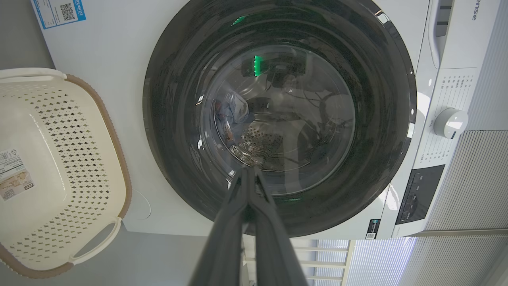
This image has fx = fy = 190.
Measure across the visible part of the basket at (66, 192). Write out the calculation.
Physical size ≈ 29.6 cm
Edge pixels: (66, 74), (66, 271)
Size in the image = 271 - 74 = 197 px
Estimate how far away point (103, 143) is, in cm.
37.3
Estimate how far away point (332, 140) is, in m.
0.353
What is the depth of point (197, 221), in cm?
47.2
